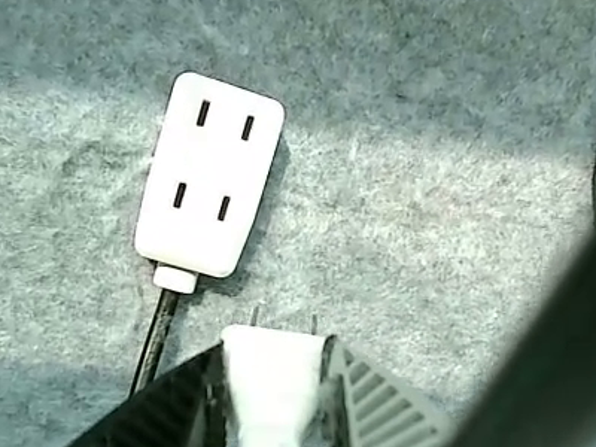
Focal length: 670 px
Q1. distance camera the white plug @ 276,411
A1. 12.5 cm

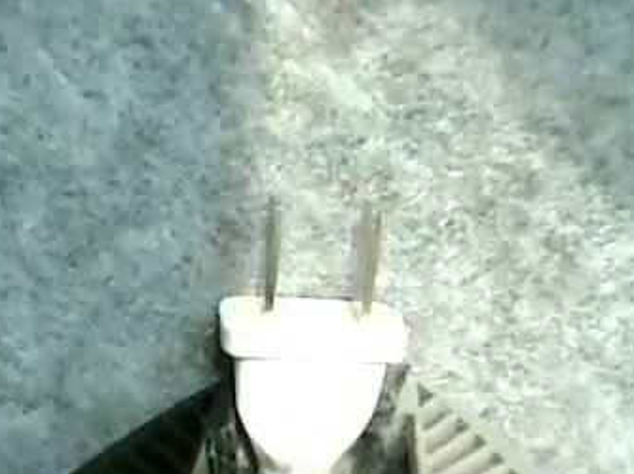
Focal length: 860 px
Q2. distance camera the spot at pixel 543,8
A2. 11.5 cm

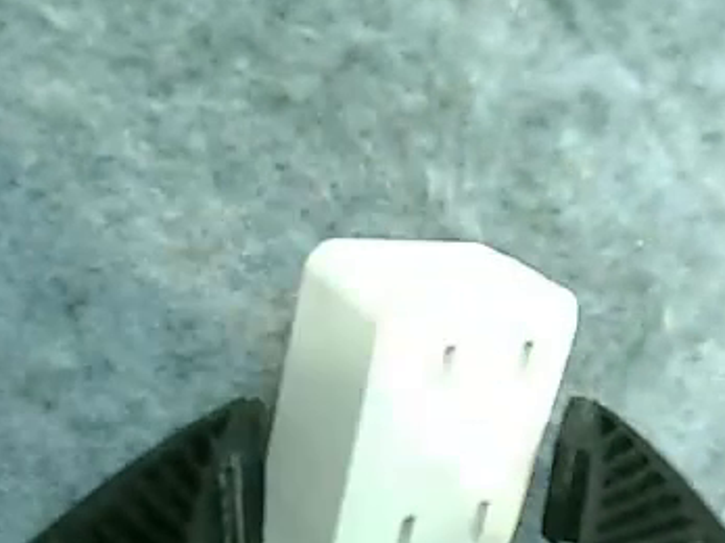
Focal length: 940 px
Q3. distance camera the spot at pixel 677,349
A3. 13.4 cm

